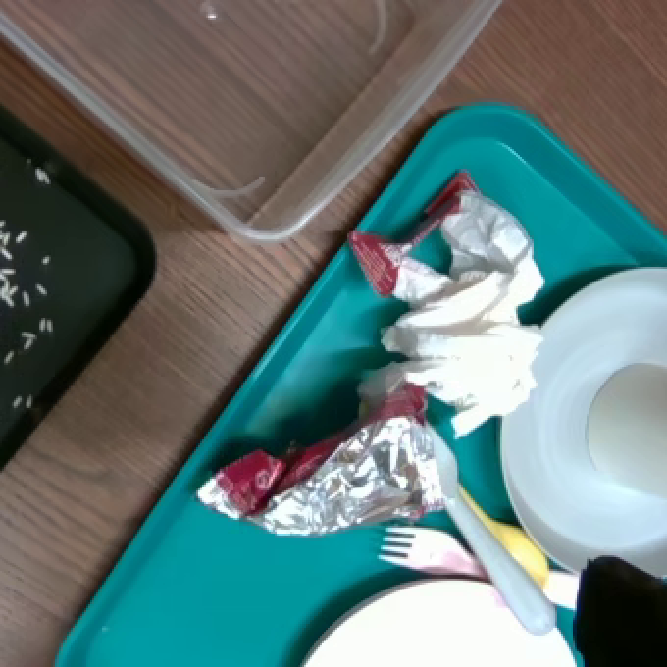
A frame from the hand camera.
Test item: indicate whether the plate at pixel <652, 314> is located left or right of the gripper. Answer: Right.
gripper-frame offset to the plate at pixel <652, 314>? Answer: Right by 22.4 cm, down by 7.2 cm, forward by 28.0 cm.
